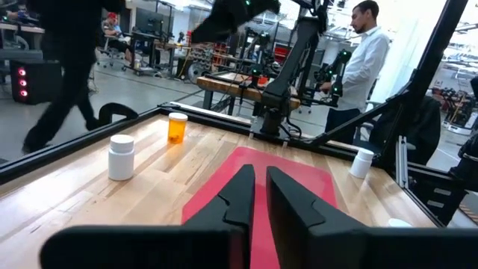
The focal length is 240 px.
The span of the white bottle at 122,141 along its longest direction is 3.1 inches.
